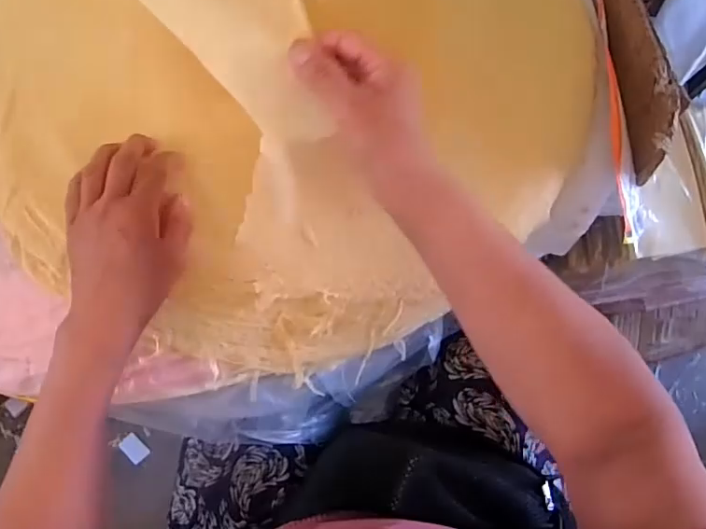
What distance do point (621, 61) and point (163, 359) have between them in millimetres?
491

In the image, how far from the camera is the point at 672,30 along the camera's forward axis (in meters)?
0.500

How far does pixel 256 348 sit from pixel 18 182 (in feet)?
0.747

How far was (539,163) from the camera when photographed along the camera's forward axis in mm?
461

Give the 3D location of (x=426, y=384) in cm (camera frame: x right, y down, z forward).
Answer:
(7.1, 11.3, 53.2)

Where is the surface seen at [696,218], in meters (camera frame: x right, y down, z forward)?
(0.464, -0.049, 0.673)

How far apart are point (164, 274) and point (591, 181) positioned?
385mm

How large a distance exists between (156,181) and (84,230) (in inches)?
2.35

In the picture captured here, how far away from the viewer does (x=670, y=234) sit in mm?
665

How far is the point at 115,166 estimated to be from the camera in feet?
1.213

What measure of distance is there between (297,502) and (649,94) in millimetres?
468

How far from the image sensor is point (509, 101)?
0.440 meters

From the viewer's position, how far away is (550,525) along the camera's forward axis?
39.3 centimetres

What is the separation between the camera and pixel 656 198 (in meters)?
0.667

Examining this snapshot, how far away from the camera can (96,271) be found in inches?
13.22

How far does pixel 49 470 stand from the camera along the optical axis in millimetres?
297

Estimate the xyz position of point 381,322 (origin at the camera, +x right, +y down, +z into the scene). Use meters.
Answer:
(0.022, 0.044, 0.444)
